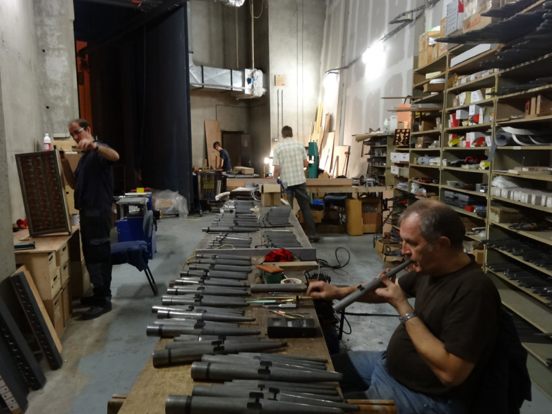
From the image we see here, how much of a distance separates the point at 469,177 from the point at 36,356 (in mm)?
4269

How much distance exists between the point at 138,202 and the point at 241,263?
11.0 feet

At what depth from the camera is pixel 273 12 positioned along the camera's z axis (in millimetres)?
11093

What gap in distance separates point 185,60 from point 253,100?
14.0ft

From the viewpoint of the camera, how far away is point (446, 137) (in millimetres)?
4428

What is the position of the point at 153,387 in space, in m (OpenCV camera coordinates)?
(-0.37, 0.54, 1.23)

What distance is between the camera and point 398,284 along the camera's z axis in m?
1.76

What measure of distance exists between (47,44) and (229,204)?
10.1 ft

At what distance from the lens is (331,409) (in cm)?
111

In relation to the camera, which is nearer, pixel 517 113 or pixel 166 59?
pixel 517 113

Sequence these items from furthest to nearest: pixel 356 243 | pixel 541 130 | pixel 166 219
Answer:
pixel 166 219
pixel 356 243
pixel 541 130

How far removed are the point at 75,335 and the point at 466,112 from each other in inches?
157

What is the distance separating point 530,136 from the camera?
2.92 meters

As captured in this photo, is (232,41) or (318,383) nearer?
(318,383)

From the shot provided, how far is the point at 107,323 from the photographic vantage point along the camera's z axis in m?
3.39

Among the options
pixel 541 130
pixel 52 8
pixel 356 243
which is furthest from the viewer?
pixel 356 243

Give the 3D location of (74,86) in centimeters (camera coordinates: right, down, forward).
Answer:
(-259, -155, 524)

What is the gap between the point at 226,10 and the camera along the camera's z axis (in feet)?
38.5

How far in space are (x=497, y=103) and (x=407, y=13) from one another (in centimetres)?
422

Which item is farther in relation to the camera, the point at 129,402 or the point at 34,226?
the point at 34,226

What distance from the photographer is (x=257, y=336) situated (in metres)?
1.52

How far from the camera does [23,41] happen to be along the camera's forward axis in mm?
4389

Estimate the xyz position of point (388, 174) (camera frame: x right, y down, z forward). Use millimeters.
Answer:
(1818, -518, 6685)
